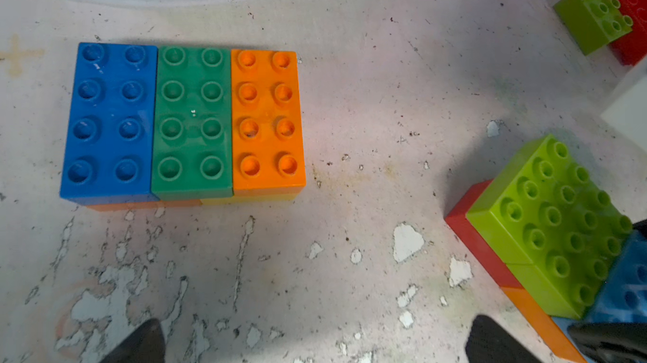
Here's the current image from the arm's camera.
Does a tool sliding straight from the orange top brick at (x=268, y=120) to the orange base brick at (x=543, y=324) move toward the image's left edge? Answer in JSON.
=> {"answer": "no"}
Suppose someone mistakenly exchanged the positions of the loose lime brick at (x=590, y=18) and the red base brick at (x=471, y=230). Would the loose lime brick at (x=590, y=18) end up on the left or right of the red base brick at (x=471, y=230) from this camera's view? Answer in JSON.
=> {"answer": "left"}
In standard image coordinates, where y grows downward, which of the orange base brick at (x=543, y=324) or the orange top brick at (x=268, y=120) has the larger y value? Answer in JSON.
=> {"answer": "the orange base brick"}
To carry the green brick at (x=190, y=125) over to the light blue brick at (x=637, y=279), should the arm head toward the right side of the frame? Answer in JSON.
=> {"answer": "yes"}
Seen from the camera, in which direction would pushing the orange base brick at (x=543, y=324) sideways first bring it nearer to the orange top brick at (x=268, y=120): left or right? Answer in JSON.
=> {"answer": "left"}
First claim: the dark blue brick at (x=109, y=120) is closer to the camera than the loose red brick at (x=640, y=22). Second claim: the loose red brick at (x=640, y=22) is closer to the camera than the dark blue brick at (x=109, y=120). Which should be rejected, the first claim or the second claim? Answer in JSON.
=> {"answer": "the second claim"}
